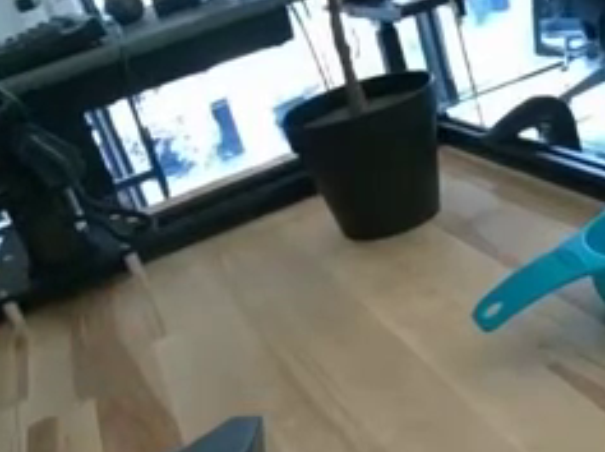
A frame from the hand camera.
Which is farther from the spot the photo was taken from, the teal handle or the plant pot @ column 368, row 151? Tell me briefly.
The plant pot is farther.
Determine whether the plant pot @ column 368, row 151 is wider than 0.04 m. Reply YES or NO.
YES.
